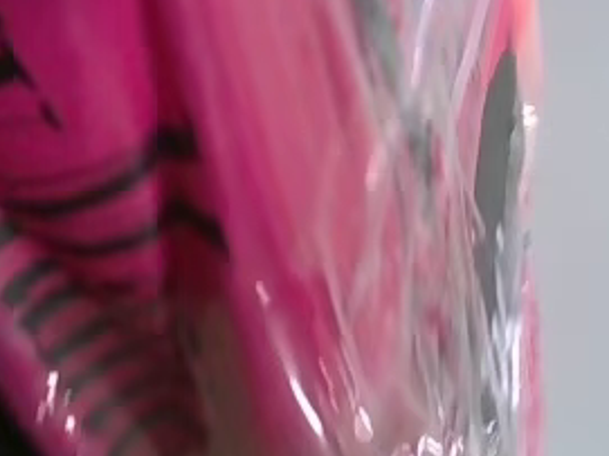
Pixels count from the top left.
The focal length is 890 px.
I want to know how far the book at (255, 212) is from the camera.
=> 62 millimeters
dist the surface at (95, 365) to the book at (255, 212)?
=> 18 millimeters
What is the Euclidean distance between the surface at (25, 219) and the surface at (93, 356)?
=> 12 millimeters
